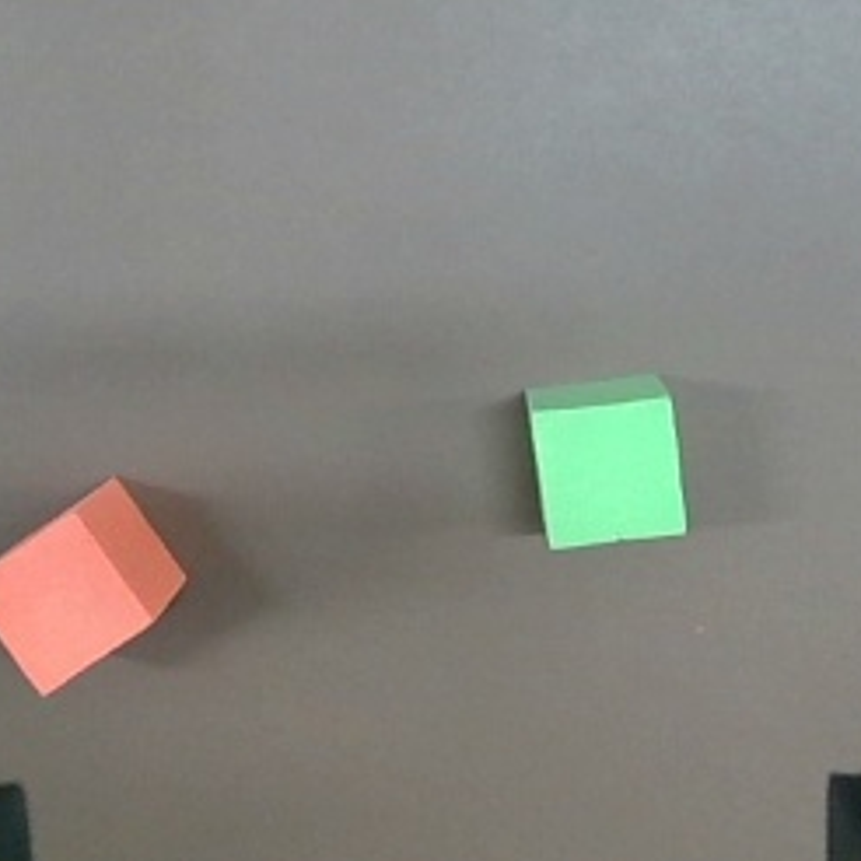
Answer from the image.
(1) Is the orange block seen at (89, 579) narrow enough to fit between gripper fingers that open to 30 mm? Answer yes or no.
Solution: no
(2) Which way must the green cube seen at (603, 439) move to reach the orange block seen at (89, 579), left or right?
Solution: left
